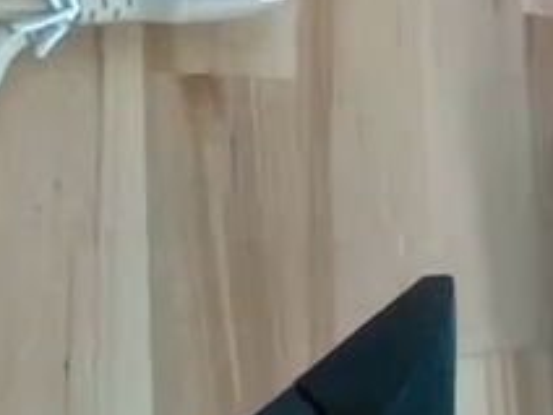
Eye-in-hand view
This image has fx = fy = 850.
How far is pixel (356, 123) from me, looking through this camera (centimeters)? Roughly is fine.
The camera is 26 centimeters from pixel (356, 123).

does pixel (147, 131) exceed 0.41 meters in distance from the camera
no

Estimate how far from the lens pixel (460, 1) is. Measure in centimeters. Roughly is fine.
28 centimeters from the camera.

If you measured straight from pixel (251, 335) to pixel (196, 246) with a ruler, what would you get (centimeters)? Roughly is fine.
Straight line: 3 centimeters.

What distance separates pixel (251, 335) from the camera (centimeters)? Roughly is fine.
25 centimeters or so.

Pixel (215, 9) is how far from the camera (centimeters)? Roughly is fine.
Approximately 23 centimeters.

